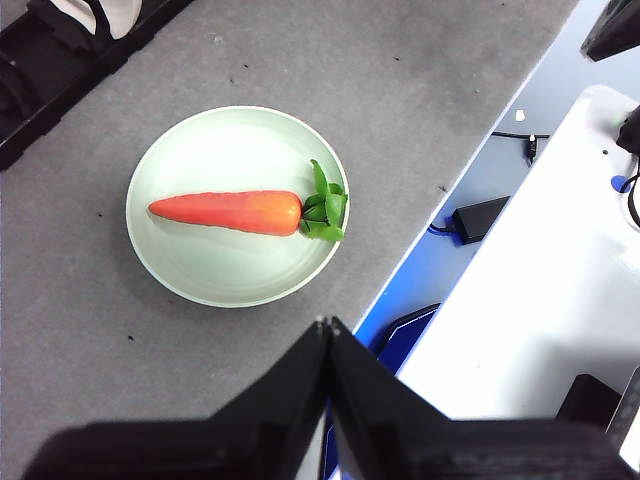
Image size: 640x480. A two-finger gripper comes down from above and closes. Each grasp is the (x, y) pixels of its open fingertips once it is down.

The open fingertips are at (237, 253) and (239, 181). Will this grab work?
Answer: Yes

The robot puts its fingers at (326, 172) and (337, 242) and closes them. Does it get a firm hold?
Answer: No

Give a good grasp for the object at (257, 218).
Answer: [[206, 238], [251, 187]]

